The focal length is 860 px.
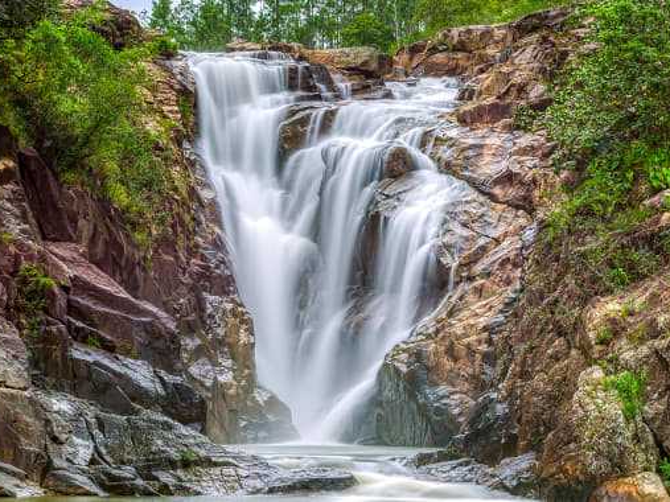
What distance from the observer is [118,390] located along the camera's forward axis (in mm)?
16168

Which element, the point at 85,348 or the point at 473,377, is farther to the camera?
the point at 473,377

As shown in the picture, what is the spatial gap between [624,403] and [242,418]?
12.5 m

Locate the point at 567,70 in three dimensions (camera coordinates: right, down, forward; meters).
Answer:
(7.17, -5.56, 26.25)

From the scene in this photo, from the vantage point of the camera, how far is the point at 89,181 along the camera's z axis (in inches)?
844

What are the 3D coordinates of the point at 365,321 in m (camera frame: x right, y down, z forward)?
(0.90, 2.06, 25.14)

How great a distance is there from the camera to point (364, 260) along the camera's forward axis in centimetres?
2686

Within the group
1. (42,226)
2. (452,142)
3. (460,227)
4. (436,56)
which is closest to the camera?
(42,226)

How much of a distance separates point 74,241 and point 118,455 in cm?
684

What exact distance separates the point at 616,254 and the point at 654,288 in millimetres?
1598

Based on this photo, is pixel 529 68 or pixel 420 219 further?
pixel 529 68

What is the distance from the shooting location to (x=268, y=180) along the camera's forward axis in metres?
31.5

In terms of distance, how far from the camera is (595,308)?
587 inches

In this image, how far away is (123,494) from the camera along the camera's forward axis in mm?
13348

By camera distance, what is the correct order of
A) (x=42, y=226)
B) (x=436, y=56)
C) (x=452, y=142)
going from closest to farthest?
(x=42, y=226) → (x=452, y=142) → (x=436, y=56)

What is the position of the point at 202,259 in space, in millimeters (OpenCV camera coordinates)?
(-3876, 253, 25562)

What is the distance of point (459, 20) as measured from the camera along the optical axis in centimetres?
6172

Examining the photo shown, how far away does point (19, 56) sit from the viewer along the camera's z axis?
19.2 m

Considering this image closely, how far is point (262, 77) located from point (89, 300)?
21393mm

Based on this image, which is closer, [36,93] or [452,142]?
[36,93]

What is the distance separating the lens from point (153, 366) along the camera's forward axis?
18.5 meters

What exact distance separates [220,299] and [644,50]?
13340 millimetres

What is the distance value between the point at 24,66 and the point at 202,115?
14.6m
